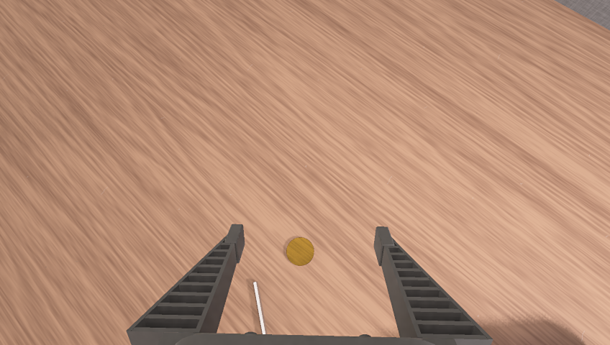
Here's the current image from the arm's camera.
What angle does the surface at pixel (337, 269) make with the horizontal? 0 degrees
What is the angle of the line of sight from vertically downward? 19 degrees
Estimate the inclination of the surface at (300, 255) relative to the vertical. 90 degrees
